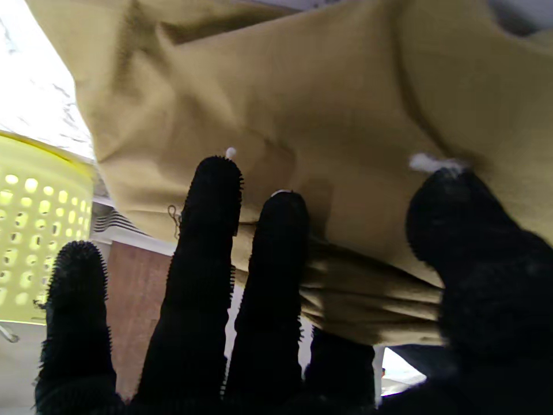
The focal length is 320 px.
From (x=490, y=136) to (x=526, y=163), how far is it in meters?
0.014

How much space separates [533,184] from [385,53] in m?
0.064

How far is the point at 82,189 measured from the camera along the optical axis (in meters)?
0.338

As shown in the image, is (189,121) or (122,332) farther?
(122,332)

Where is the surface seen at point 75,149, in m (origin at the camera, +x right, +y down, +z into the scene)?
(-0.206, -0.060, 0.304)

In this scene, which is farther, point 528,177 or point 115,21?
point 115,21

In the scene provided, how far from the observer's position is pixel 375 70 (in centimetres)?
11.4

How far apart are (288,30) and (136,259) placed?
21.48 inches

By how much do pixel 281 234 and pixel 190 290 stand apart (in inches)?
1.28

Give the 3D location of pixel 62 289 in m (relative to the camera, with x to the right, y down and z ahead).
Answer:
(-0.072, 0.028, 0.099)

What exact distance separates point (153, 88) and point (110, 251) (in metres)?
0.479

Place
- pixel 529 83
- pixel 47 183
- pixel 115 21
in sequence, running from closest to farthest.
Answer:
pixel 529 83 → pixel 115 21 → pixel 47 183

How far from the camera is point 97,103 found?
0.158 metres

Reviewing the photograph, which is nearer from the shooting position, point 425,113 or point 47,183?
point 425,113

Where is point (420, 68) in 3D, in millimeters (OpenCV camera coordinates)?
(48, -47, 111)

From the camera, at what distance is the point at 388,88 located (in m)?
0.114

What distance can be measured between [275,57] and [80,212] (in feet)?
1.017

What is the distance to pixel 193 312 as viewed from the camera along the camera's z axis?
0.258 feet

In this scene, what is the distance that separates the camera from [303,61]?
12.2cm

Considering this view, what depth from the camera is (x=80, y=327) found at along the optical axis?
0.320 feet

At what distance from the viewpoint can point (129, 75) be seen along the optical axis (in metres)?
0.148

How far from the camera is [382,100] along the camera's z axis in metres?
0.115

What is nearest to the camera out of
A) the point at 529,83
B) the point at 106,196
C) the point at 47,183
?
the point at 529,83
